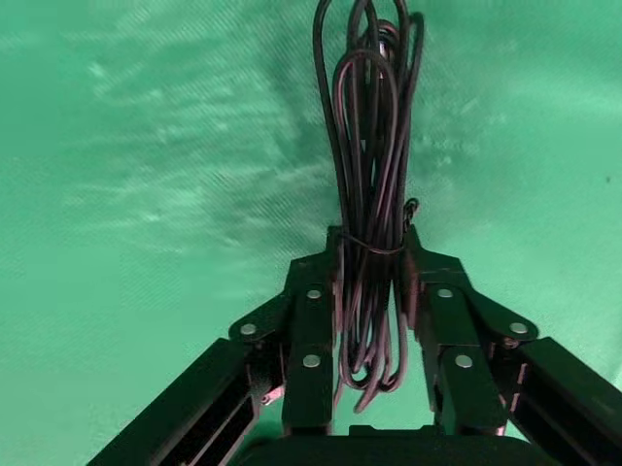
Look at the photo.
In the real scene, point column 158, row 186 and point column 125, row 249 are separated by 2.9 centimetres, point to point.
From the lens, point column 112, row 154 is about 16.8 centimetres away.
From the viewpoint of this photo, point column 54, row 215 is 17.5 centimetres away.
The Euclidean distance from point column 54, row 215 to point column 112, row 154 measures 3.4 centimetres.
Along the camera's viewing axis, point column 158, row 186 is 17.2 centimetres out.
Comparing how far point column 172, row 263 and point column 451, row 41 are from the camera, the nearer is point column 451, row 41.
Point column 56, row 38 lies at roughly 15.5 centimetres from the camera.
